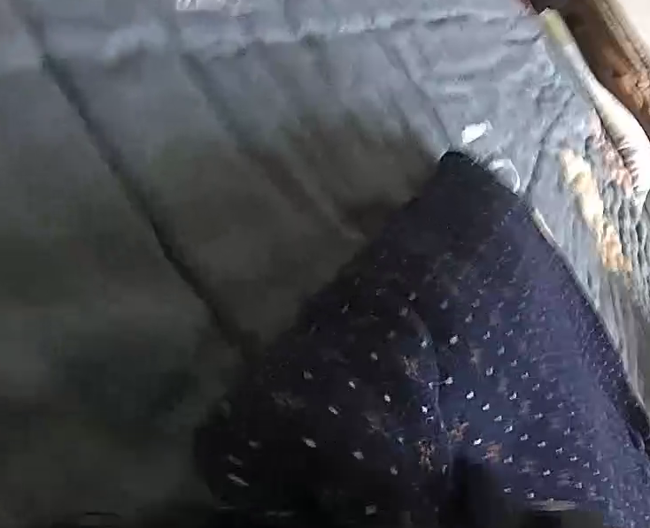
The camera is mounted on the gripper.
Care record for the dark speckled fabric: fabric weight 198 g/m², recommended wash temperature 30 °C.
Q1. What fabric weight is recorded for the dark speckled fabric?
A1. 198 g/m²

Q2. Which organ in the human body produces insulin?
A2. The pancreas

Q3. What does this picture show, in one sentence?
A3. It shows a dark blue, white-speckled piece of fabric lying on a grey, creased fabric surface.

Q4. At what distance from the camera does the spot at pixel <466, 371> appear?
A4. around 0.151 meters

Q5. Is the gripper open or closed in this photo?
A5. The gripper can't be made out clearly enough to tell whether it is open or closed.

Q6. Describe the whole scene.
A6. A dark navy fabric item with small white specks lies on a large grey, creased fabric surface. Along the right side there is fabric with a pale yellowish and reddish pattern, and something brown shows in the top right corner. The lower left of the view is in deep shadow.

